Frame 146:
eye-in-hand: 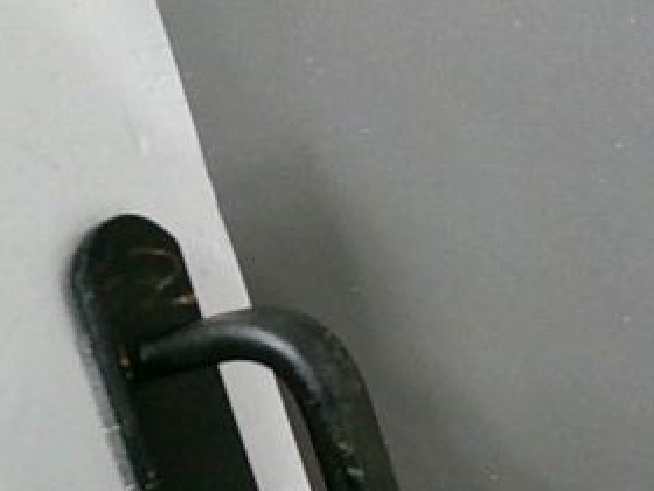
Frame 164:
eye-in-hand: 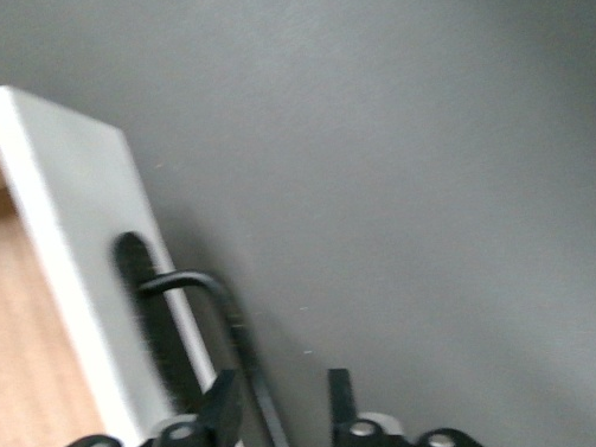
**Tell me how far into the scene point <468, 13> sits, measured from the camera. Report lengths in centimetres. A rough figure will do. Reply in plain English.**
Somewhere near 31 centimetres.

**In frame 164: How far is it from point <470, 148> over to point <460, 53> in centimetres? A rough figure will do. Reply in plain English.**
My estimate is 6 centimetres.

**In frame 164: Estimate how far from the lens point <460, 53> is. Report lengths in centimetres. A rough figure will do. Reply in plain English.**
31 centimetres or so.

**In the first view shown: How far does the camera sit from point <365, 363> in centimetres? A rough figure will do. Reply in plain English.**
Roughly 32 centimetres from the viewpoint.

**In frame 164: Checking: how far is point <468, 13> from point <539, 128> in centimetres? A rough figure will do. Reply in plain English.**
Straight line: 9 centimetres.

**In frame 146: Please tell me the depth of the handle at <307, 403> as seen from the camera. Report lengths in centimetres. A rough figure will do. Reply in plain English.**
That's 15 centimetres.

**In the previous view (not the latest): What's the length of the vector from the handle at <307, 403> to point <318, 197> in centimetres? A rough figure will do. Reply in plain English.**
I'd say 18 centimetres.

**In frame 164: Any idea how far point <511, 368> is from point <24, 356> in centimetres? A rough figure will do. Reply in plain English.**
Somewhere around 30 centimetres.

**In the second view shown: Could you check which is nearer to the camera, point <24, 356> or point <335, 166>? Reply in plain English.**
Point <24, 356> is the nearer one.

